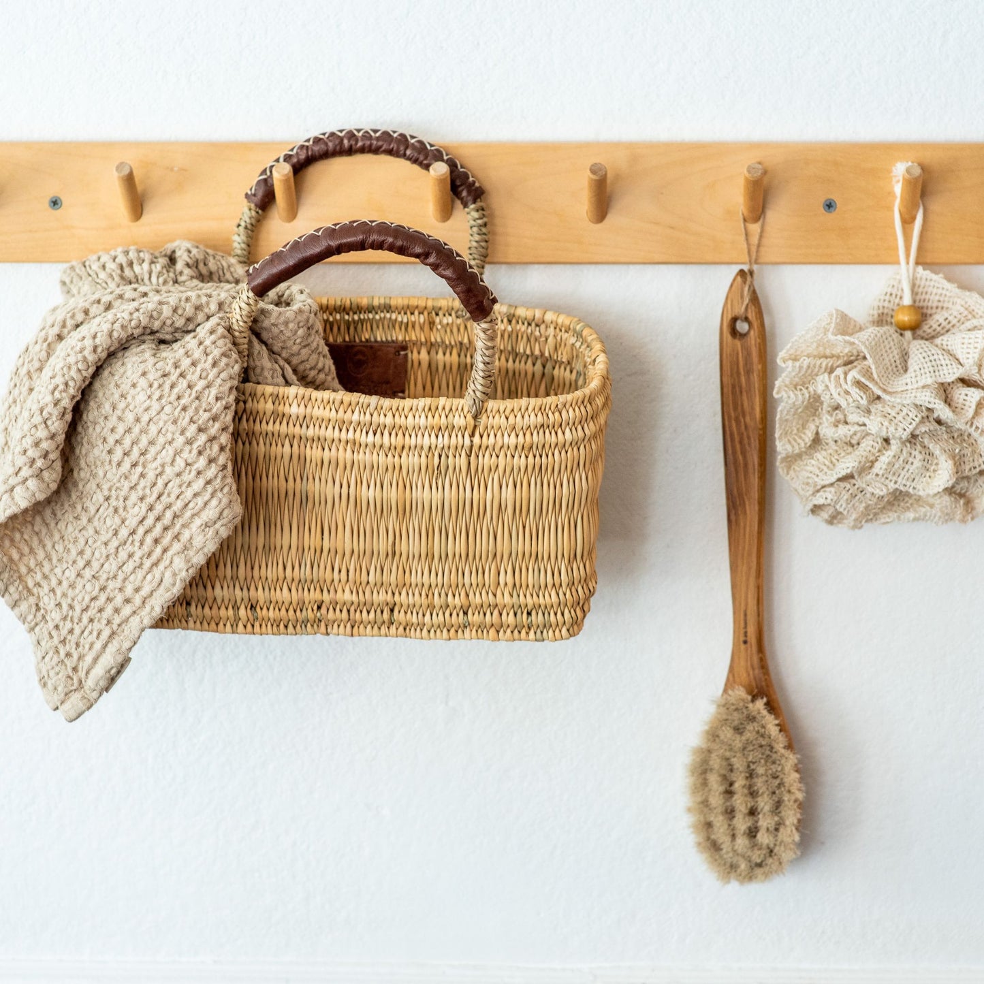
Check which of the leather label inside basket at 371,367 and the point at 372,234 is farther from the camera.
Answer:
The leather label inside basket at 371,367
the camera and the woven straw basket at 415,457 less than 10 in apart?
Answer:
No
depth from camera for the hanging cord at 913,249
Give it in inches.
Answer:
~34.6 in
Has the wooden peg at 128,192 got more than 26 in of space between it and the camera?
Answer:
Yes
